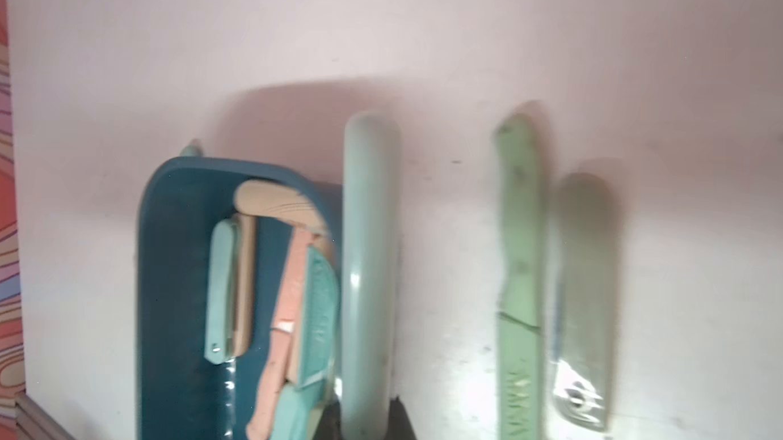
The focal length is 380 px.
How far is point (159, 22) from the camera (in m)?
0.340
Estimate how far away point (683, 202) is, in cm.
14.8
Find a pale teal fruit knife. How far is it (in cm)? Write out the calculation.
Pixel: (367, 250)
Edges: (341, 329), (395, 330)
Size in pixels = √((395 - 341)² + (330 - 329)²) = 54 px
True size ≈ 1.3 cm
Depth = focal length × true size / size in pixels = 380 × 1.3 / 54 = 9.1 cm
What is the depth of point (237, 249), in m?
0.270
